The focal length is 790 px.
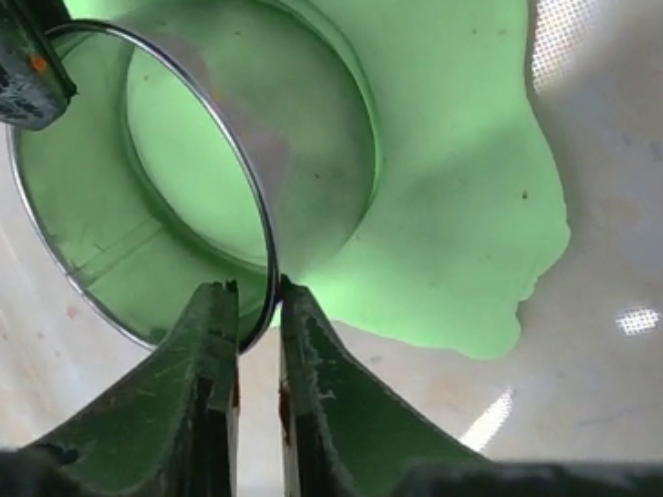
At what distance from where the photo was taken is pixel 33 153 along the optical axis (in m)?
0.163

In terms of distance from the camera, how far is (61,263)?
168mm

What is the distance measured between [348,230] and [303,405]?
0.077 m

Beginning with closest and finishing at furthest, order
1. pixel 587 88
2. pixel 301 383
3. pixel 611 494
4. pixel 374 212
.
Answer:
pixel 611 494 → pixel 301 383 → pixel 587 88 → pixel 374 212

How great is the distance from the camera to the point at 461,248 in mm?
159

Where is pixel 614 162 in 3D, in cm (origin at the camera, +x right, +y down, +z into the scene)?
(4.9, -1.5, 13.9)

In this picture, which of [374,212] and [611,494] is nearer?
[611,494]

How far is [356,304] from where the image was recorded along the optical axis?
177 mm

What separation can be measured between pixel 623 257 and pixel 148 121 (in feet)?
0.336

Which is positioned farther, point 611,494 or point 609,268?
point 609,268

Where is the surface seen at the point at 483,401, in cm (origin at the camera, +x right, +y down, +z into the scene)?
(3.3, 3.3, 17.5)

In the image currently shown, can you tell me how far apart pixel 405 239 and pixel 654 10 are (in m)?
0.064

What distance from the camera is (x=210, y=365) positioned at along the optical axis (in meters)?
0.101

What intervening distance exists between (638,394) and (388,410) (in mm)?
86

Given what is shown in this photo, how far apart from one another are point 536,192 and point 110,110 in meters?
0.093

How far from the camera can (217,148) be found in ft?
0.552

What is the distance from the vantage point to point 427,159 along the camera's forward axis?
15.2 cm

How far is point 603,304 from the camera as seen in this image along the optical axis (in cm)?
15.2

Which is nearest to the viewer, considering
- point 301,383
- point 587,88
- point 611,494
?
point 611,494

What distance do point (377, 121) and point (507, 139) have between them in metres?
0.025

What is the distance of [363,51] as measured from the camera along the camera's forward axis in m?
0.147

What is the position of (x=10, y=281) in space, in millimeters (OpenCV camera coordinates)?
(-103, 10, 247)
